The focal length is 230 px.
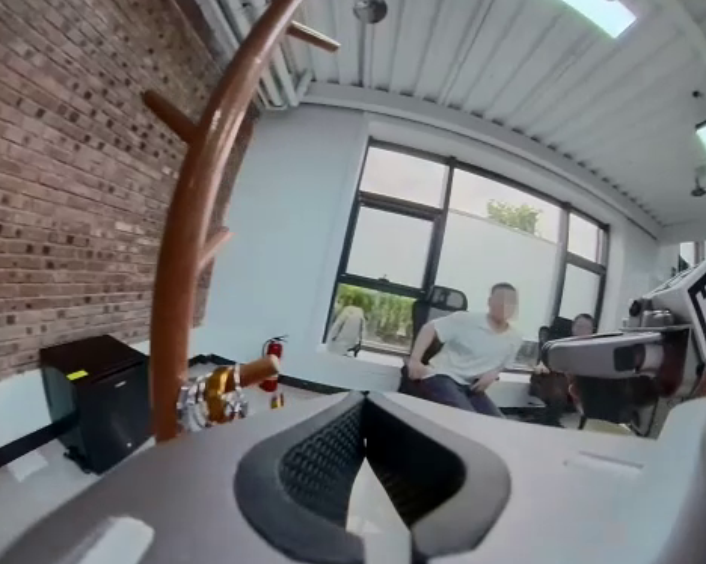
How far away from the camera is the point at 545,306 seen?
7.216 feet

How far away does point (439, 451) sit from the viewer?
67mm

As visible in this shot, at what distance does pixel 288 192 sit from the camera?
1.94 m

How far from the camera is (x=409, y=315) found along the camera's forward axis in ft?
7.31

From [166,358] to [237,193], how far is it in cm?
220.9

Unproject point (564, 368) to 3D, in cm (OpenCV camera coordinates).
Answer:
(17.5, 7.3, 13.9)

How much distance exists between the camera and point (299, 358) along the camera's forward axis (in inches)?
76.03

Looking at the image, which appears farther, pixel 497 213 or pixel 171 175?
pixel 497 213

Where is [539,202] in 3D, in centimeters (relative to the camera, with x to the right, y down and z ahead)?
(224.9, -96.1, 218.6)

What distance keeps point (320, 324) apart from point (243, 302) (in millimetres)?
725

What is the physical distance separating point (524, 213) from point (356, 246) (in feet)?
6.57

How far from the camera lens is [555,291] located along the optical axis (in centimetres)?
217.0

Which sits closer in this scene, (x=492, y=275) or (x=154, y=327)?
(x=154, y=327)

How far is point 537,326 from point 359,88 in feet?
10.62

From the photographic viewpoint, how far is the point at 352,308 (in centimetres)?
223.4

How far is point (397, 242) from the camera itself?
2.21 meters

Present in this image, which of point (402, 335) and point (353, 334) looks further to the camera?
point (402, 335)

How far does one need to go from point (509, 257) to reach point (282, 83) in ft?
9.07

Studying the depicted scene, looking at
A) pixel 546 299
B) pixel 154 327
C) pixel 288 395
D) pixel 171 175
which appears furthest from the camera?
pixel 546 299

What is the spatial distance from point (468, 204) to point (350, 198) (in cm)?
129.1

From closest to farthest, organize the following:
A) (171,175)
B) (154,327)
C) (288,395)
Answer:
1. (154,327)
2. (171,175)
3. (288,395)

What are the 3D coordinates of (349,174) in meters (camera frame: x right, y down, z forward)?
(-0.038, -0.980, 1.941)

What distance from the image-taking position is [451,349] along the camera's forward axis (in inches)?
52.06
